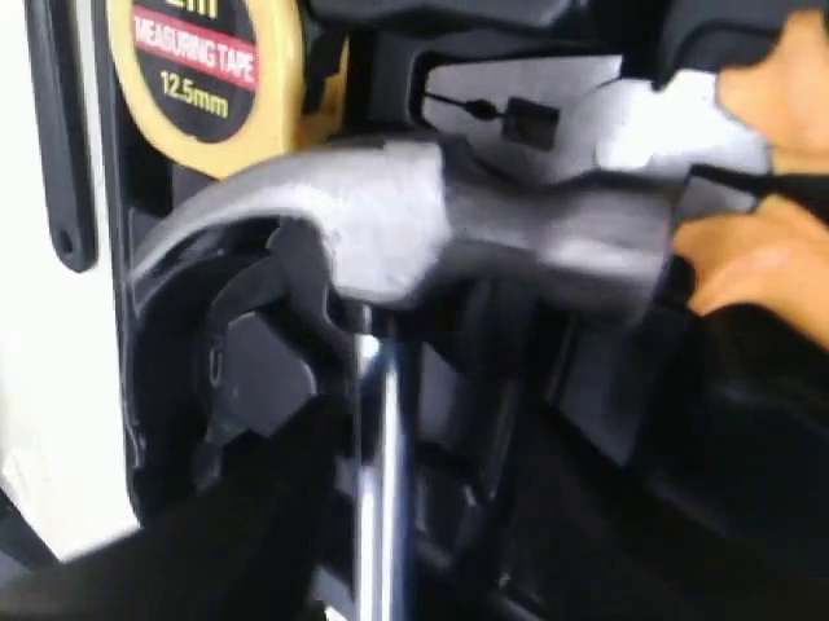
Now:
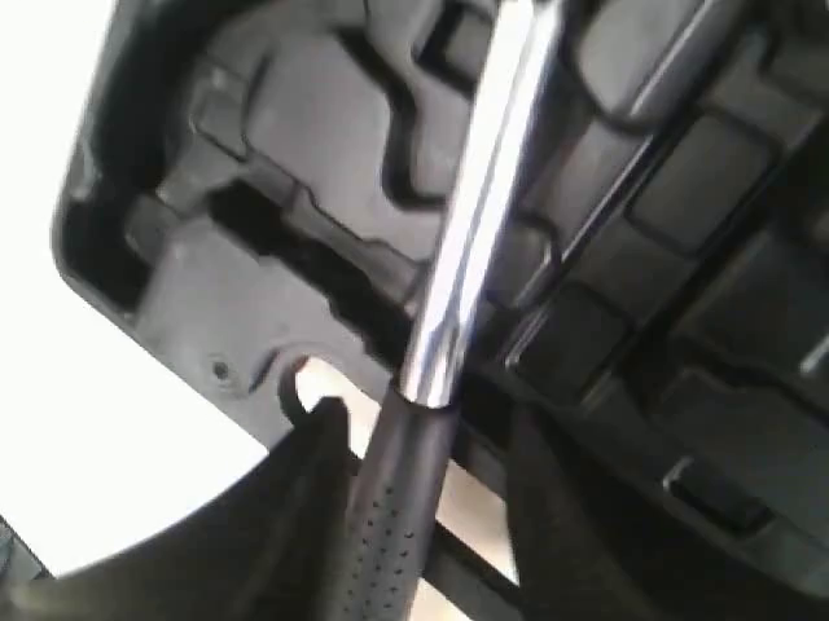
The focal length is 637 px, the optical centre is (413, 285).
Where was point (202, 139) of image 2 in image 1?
[221, 392]
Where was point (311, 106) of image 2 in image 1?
[260, 377]
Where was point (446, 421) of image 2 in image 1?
out of view
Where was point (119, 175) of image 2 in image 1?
[165, 439]
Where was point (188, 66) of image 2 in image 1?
[195, 338]
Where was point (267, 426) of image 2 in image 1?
out of view
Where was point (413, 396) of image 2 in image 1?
out of view
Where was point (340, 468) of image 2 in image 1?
on the gripper
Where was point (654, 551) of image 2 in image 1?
on the gripper
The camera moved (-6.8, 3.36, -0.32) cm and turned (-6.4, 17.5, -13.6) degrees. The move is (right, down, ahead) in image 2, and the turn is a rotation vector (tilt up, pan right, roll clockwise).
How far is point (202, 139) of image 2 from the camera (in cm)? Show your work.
In image 1: (221, 392)
Lens distortion: small
Without the rotation = (221, 392) rotated by (6.4, -17.5, 13.6) degrees = (-32, 251)
Disparity in x = -32 - 202 = -234 px
Pixels from centre = -32 - 413 = -445 px
Depth = (focal length × move right - pixels from centre × move ahead) / disparity = (637 × (-6.8) - (-445) × (-0.32)) / (-234) = (-4331.6 - 142.4) / (-234) = -4474 / (-234) = 19.1 cm
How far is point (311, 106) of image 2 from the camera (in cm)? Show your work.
In image 1: (260, 377)
Lens distortion: small
Without the rotation = (260, 377) rotated by (6.4, -17.5, 13.6) degrees = (22, 244)
Disparity in x = 22 - 311 = -289 px
Pixels from centre = 22 - 413 = -391 px
Depth = (focal length × move right - pixels from centre × move ahead) / disparity = (637 × (-6.8) - (-391) × (-0.32)) / (-289) = (-4331.6 - 125.12) / (-289) = -4456.72 / (-289) = 15.4 cm
